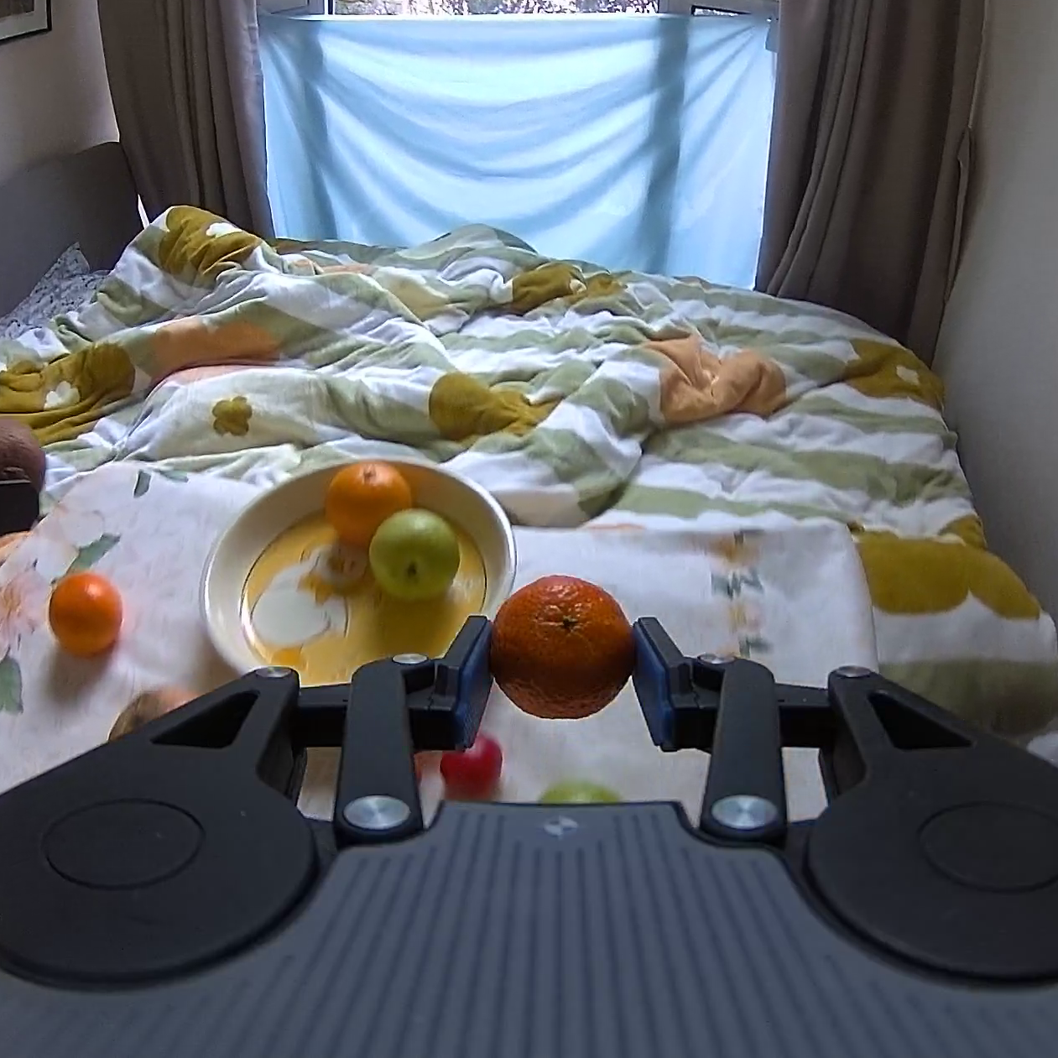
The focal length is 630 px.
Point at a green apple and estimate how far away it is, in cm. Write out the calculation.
Pixel: (412, 552)
Endpoints: (409, 508), (418, 600)
Span in the image = √((418 - 409)² + (600 - 508)²) = 92 px
Physical span ≈ 5.3 cm
Depth = focal length · physical span / span in the image = 630 · 5.3 / 92 = 36.3 cm
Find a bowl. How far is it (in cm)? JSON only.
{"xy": [440, 492], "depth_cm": 42.5}
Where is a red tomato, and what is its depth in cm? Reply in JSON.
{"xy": [472, 772], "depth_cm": 27.4}
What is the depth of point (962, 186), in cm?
94.9
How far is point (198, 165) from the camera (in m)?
1.272
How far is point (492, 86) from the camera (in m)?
1.275
